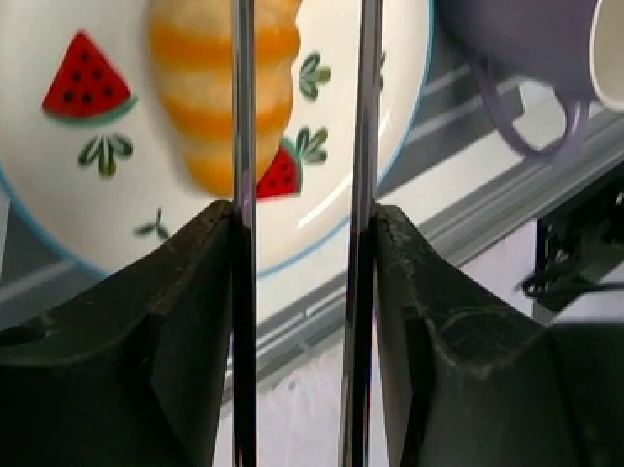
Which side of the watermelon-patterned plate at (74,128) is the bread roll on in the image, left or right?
right
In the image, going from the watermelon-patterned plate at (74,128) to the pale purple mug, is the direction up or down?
up
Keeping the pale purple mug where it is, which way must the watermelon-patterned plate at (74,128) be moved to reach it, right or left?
right
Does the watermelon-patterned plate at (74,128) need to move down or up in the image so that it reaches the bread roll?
up
